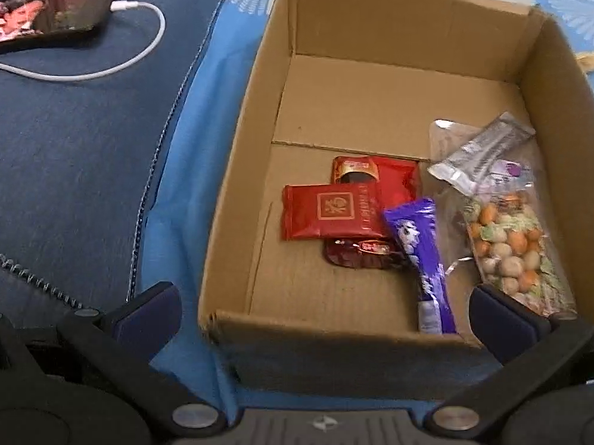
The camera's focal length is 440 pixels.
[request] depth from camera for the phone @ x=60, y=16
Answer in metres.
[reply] About 0.287m.
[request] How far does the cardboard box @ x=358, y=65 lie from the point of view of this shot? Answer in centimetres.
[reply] It's roughly 47.1cm from the lens.
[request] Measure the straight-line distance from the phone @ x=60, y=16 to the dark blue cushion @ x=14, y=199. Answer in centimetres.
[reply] Just about 15.6cm.
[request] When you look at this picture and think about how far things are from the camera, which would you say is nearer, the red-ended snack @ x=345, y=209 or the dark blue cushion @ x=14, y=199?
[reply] That's the dark blue cushion.
